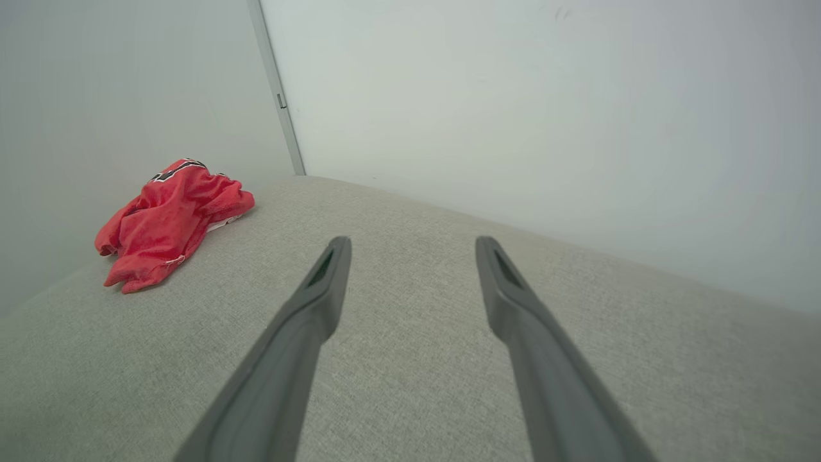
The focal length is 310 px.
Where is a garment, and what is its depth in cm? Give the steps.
Pixel: (170, 222)
Opposite edges: (113, 265), (224, 175)
Span in the image = √((224 - 113)² + (265 - 175)²) = 143 px
True span ≈ 17.6 cm
Depth = focal length × true span / span in the image = 310 × 17.6 / 143 = 38.2 cm
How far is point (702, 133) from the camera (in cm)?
37.3
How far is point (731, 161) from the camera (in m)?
0.367
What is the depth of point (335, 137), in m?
0.775
